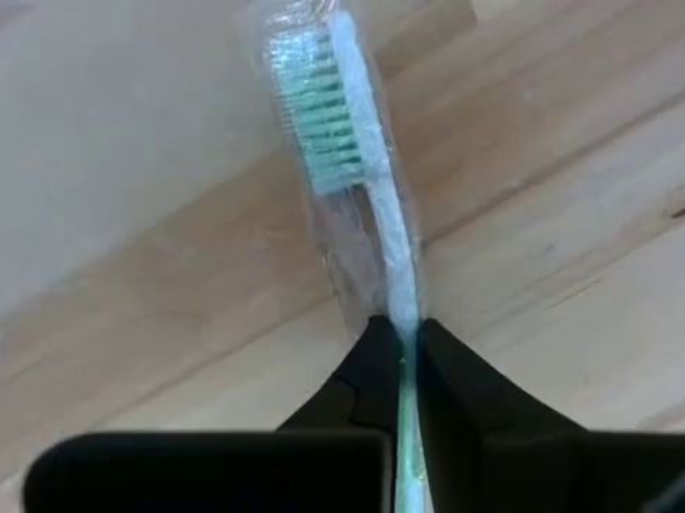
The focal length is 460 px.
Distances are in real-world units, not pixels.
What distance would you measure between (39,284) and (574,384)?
0.129m

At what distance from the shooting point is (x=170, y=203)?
0.098 m

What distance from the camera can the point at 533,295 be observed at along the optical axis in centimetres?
10.7

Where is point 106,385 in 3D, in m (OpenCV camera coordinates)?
(-0.056, 0.031, 0.112)

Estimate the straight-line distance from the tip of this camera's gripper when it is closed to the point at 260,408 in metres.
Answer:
0.040

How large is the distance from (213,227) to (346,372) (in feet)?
0.145

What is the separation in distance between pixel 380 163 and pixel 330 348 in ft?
0.149

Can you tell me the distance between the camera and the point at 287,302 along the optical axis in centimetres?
10.6

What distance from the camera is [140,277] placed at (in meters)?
0.103

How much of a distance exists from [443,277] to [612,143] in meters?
0.046

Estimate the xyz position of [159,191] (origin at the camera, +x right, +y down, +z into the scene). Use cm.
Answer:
(-3.8, -1.3, 9.7)

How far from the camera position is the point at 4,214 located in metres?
0.097

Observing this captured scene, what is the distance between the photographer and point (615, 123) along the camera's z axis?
95 millimetres

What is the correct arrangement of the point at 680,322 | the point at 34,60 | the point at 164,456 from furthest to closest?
the point at 680,322 → the point at 34,60 → the point at 164,456

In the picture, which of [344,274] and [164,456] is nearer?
[164,456]

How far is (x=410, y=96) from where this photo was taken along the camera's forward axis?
0.301ft

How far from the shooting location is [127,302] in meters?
0.105

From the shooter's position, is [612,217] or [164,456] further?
[612,217]

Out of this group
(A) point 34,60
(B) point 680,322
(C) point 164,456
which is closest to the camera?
(C) point 164,456

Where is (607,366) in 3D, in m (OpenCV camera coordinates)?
(0.068, 0.028, 0.114)

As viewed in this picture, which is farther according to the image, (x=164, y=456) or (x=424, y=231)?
(x=424, y=231)

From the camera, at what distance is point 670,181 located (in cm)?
9.9

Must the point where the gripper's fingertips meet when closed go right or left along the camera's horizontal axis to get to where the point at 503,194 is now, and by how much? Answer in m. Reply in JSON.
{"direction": "right", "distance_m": 0.020}

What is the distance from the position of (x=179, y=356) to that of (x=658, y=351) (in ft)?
0.389

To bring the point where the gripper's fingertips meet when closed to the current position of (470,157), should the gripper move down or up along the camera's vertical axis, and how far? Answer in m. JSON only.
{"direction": "up", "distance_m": 0.040}

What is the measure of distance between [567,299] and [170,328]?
9.3cm

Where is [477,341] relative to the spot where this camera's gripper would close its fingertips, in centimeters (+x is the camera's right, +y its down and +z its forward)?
(1.8, 0.2, 0.2)
